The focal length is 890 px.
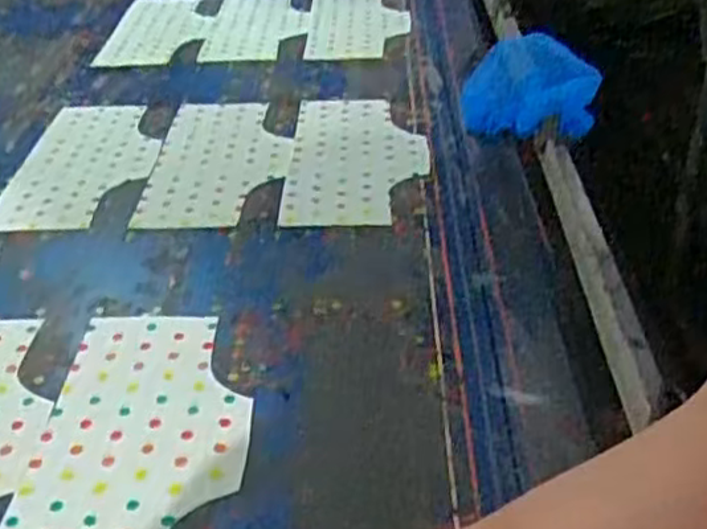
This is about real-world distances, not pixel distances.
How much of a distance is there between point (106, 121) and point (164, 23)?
0.384 meters

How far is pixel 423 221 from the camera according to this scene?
3.132 ft

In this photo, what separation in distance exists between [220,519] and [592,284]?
1.404 ft

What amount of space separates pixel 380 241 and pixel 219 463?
34.8cm

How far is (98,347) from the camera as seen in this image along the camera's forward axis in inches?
30.85

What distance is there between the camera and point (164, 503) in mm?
631

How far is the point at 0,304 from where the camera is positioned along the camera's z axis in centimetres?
84.2

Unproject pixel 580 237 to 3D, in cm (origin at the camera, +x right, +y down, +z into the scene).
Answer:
(23.3, -2.8, 91.9)

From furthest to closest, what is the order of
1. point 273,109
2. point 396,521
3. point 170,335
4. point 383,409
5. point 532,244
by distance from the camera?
point 273,109 > point 532,244 > point 170,335 > point 383,409 > point 396,521

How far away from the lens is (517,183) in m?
1.016

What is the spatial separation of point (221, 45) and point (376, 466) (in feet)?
3.000

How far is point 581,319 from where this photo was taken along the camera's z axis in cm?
82.5

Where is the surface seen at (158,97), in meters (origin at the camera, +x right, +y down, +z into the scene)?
(-0.270, -0.232, 1.223)

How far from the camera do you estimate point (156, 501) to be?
63.3 centimetres

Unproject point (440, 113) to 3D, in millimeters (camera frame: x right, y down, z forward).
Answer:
(116, -202, 1194)

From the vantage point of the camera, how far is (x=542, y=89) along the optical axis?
1.097 m

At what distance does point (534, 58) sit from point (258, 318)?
51.8 cm

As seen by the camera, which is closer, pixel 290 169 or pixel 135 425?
pixel 135 425

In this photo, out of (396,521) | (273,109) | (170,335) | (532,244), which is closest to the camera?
(396,521)

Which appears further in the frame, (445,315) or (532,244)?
(532,244)

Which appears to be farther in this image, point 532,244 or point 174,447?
point 532,244

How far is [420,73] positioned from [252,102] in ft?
0.932

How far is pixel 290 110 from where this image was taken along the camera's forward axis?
47.76 inches
